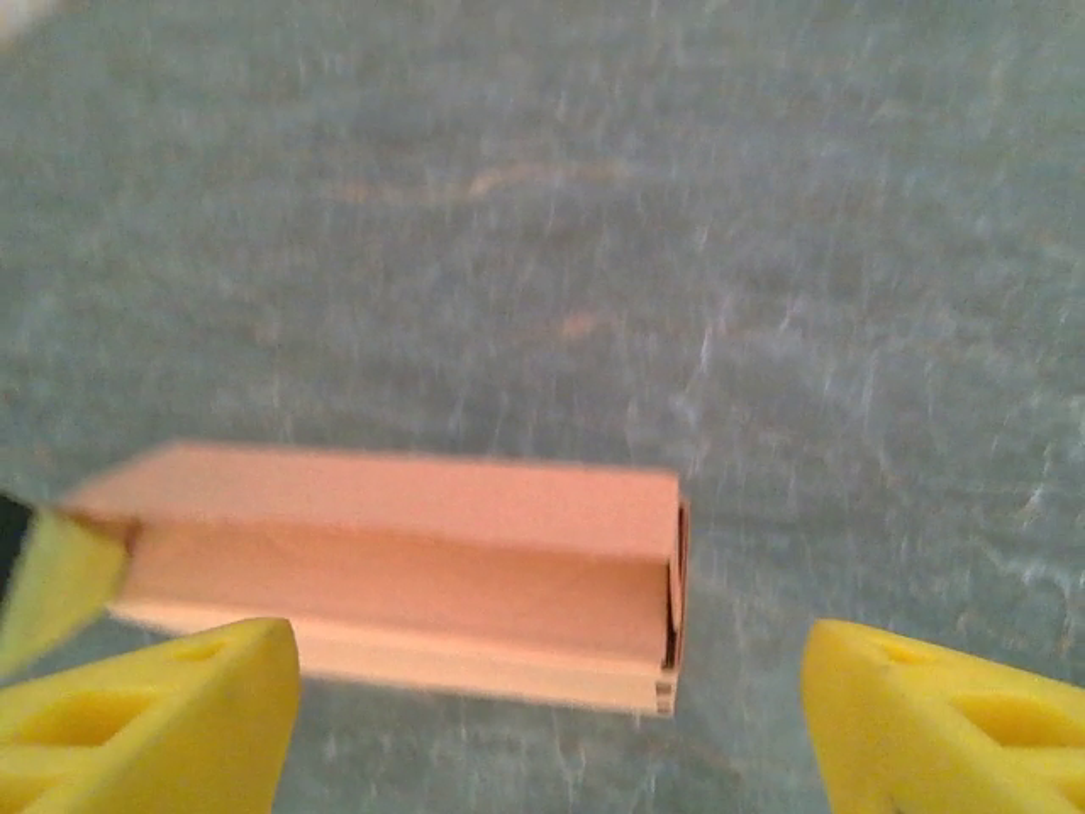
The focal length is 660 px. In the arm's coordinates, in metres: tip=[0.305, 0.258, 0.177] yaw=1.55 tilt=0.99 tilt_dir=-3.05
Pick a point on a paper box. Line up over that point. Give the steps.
Paper box: at (407, 570)
Going straight down, the gripper lands at: (629, 728)
Offset right in the image ≈ -0.045 m
Offset up in the image ≈ 0.028 m
Image right, in the arm's axes = (cos(yaw), sin(yaw)) = (cos(1.55), sin(1.55)) = (0.021, 1.000)
Image up, in the arm's axes = (-sin(yaw), cos(yaw)) = (-1.000, 0.021)
Move = offset right × image right + offset up × image up = -0.045 × (0.021, 1.000) + 0.028 × (-1.000, 0.021) = (-0.029, -0.044) m
Goal = tip + move = (0.305, 0.258) + (-0.029, -0.044) = (0.276, 0.214) m
Length of the move = √((-0.029)² + (-0.044)²) = 0.053 m
Lined up before moving (within 0.02 m)? 0.053 ≥ 0.02, so no
